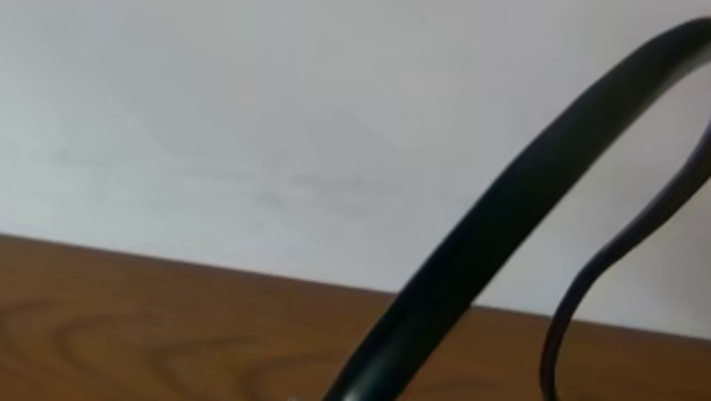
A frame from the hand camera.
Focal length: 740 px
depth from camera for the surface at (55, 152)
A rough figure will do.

25 in

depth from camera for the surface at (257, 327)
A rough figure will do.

26 in

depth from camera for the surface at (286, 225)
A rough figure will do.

25 in

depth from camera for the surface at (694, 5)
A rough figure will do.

15 in

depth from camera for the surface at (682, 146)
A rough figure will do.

18 in

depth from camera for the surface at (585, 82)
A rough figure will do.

17 in

